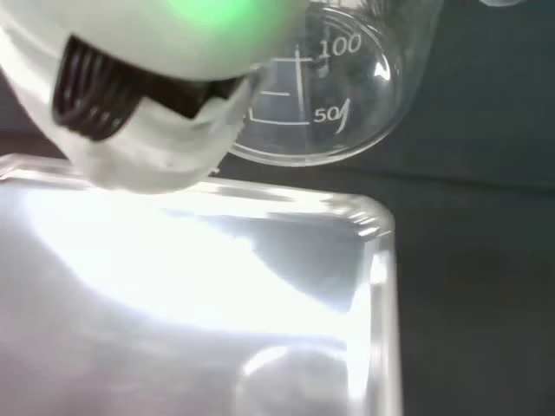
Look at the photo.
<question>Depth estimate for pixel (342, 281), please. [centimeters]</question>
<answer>28.1 centimetres</answer>
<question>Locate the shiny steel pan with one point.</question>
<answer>(208, 303)</answer>
